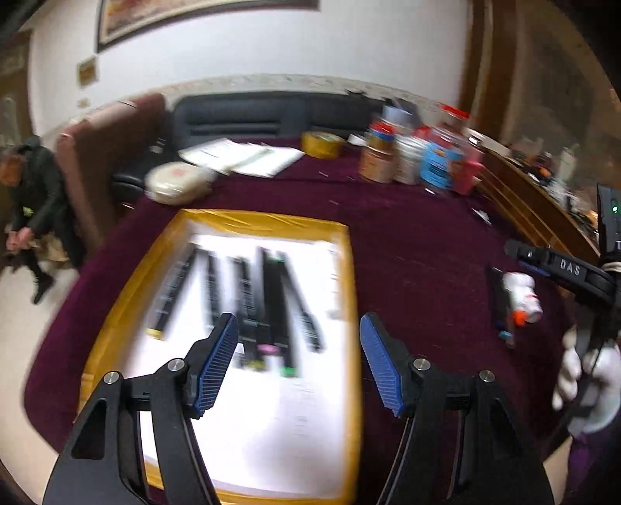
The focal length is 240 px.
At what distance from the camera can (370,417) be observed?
172 mm

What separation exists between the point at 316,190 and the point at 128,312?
1.258ft

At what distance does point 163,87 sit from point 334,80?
4.295ft

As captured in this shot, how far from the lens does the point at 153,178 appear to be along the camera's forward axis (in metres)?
0.366

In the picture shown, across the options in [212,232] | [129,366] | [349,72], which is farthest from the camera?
[349,72]

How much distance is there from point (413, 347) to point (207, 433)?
0.222 metres

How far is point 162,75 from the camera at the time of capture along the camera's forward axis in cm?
122.3

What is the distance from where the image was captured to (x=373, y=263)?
321mm

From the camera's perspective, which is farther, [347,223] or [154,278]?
[347,223]

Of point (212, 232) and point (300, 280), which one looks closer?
point (300, 280)

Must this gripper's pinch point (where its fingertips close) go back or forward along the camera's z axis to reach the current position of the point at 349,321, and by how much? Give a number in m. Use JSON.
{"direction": "forward", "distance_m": 0.092}

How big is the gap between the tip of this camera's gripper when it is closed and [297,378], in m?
0.100

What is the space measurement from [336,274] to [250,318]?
11.2 cm

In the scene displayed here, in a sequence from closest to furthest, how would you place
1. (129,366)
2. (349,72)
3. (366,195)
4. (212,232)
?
1. (129,366)
2. (212,232)
3. (366,195)
4. (349,72)

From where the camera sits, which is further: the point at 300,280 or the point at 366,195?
the point at 366,195

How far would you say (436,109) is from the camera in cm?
141.6

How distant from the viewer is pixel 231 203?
1.334ft

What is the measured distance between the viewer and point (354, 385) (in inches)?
6.47

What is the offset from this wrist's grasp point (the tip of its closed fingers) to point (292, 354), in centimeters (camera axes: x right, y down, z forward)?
(-0.5, 5.6, 7.8)

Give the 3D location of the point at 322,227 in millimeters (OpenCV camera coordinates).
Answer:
(31, -37, 310)

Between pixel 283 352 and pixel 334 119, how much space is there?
4.958ft

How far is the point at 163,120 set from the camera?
1.336 meters

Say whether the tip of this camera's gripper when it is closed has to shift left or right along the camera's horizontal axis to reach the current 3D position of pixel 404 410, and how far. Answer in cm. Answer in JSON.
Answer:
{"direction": "right", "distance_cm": 3.3}

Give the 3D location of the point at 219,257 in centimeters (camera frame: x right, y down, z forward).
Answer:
(-10.2, 0.2, 29.9)

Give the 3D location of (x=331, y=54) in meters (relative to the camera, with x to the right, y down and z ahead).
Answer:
(0.230, -1.395, 1.215)

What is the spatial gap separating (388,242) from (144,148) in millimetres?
1600

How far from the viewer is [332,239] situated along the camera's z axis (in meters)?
0.314
